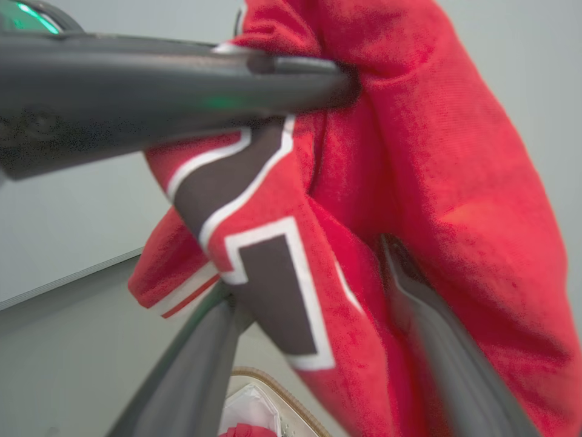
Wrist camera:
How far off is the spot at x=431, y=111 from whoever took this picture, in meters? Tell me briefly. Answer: From the lens, the spot at x=431, y=111 is about 0.074 meters away.
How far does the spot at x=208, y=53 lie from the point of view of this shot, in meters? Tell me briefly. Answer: The distance from the camera to the spot at x=208, y=53 is 0.070 meters.
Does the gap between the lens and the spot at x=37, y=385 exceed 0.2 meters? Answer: Yes.
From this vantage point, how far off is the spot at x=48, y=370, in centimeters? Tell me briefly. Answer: The camera sees the spot at x=48, y=370 at a depth of 51.0 centimeters.
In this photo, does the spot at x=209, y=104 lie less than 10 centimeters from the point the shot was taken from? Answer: Yes.
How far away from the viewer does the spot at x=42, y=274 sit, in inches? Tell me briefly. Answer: Looking through the camera, the spot at x=42, y=274 is about 21.5 inches away.
